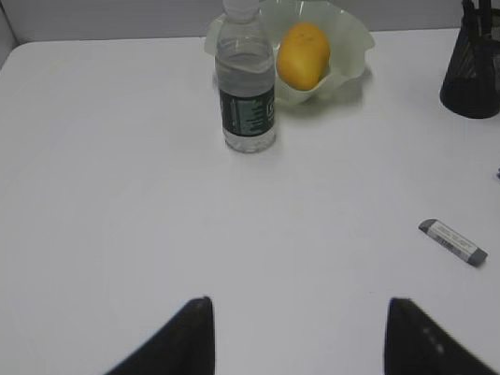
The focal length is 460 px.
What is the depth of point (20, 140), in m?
0.52
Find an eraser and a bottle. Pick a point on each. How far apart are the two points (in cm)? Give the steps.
Eraser: pixel (468, 252), depth ≈ 41.8 cm
Bottle: pixel (246, 72), depth ≈ 43.8 cm
Offset across the image ≈ 26.4 cm
Depth offset = 43.8 - 41.8 = 2.0 cm
Distance = √(offset across the image² + depth offset²) = √(26.4² + 2.0²) = 26.5 cm
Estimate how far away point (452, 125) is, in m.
0.56
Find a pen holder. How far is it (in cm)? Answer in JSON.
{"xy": [485, 64], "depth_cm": 51.7}
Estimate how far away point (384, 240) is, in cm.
43.6
